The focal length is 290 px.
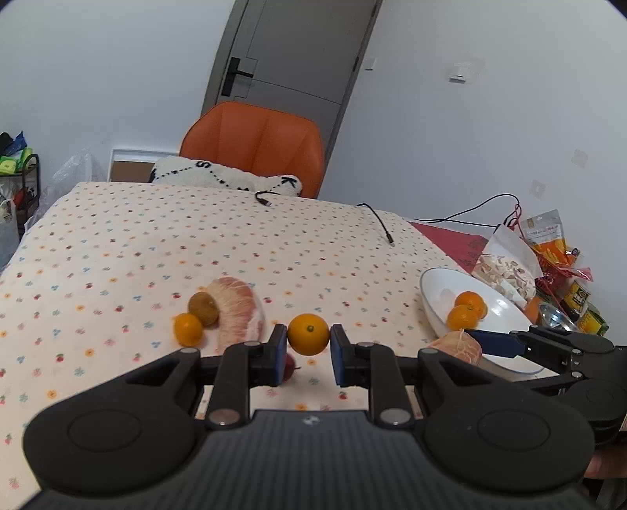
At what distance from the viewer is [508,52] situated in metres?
0.737

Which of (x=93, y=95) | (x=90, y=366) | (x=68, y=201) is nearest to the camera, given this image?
(x=90, y=366)

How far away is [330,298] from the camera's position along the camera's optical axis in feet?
1.057

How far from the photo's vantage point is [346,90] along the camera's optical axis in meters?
1.670

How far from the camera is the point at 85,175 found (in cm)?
109.2

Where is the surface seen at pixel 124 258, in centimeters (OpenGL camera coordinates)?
(-19.9, 0.4, -26.6)

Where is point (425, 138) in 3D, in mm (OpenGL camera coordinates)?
(529, 573, -1192)

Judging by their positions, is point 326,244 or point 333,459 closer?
point 333,459

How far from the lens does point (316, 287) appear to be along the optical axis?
0.332 metres

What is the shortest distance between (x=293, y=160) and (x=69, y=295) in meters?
0.829

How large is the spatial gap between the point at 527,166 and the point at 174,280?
42.81 inches

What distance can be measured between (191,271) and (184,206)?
0.574 ft

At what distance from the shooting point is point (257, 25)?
1225 mm

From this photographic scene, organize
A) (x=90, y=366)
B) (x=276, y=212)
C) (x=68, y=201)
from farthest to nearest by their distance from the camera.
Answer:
(x=276, y=212), (x=68, y=201), (x=90, y=366)

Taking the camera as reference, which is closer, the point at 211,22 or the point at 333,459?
the point at 333,459

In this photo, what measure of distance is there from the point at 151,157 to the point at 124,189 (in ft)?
4.074

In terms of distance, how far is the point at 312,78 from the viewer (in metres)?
1.548

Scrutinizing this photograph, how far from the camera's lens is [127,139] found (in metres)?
1.303

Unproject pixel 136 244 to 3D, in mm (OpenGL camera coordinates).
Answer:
(-200, 20, -293)

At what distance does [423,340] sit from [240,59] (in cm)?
167.4

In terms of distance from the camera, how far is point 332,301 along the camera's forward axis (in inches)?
12.55

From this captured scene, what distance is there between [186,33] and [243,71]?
421 millimetres

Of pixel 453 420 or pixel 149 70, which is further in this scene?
pixel 149 70
